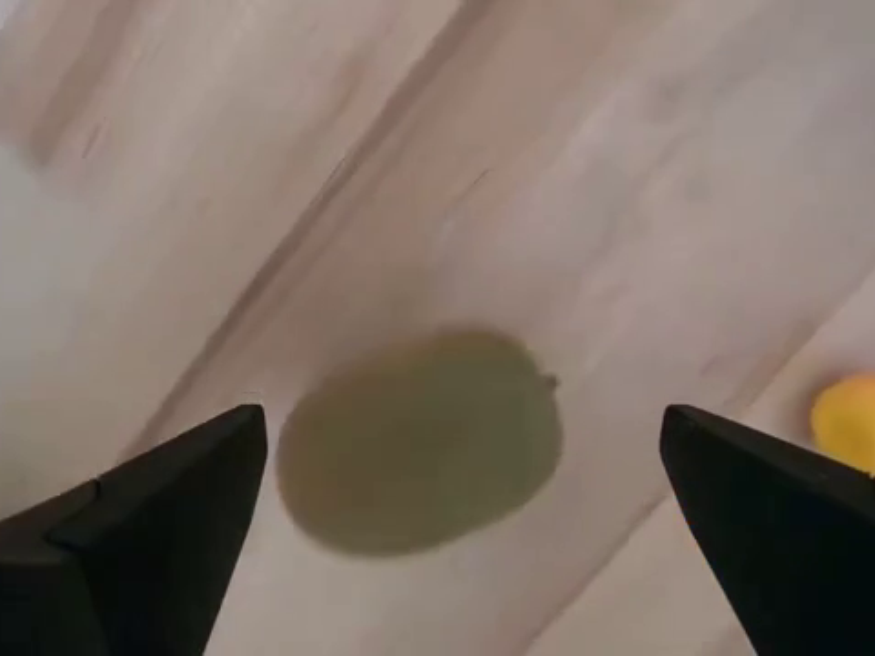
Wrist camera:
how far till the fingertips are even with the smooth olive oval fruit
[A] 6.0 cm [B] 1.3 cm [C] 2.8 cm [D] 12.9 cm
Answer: A
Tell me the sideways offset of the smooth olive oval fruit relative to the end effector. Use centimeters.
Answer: Left by 0.9 cm
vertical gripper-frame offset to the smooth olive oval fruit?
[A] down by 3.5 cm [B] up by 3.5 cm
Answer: A
